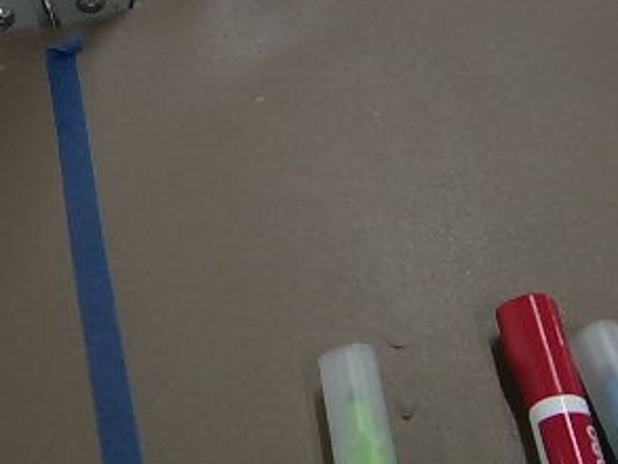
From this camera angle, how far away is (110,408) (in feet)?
0.882

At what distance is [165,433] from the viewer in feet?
0.863

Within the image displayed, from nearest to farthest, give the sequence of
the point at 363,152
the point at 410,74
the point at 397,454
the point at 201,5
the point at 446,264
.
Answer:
the point at 397,454 < the point at 446,264 < the point at 363,152 < the point at 410,74 < the point at 201,5

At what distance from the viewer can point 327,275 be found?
0.952ft

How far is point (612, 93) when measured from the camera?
1.071 feet

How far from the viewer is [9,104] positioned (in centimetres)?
33.6

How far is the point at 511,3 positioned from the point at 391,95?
0.214 feet

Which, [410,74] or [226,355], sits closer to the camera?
[226,355]

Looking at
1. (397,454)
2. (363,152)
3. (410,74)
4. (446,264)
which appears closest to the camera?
(397,454)

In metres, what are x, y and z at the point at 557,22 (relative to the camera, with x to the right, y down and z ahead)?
(0.091, -0.076, 0.349)

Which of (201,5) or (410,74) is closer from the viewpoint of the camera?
(410,74)

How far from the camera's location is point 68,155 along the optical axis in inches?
12.70

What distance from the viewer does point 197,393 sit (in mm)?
270

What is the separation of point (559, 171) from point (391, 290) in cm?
7.0

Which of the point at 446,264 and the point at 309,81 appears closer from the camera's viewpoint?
the point at 446,264

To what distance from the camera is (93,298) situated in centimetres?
29.0

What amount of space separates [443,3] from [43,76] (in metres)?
0.149

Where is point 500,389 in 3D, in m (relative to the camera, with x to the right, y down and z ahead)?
(0.052, 0.042, 0.265)

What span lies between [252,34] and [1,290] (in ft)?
0.423

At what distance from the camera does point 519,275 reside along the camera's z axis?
0.286 m

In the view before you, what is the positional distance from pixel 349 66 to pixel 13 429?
0.164m

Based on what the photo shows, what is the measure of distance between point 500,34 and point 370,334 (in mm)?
132

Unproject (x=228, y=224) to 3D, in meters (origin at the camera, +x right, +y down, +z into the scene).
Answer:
(-0.025, -0.002, 0.303)
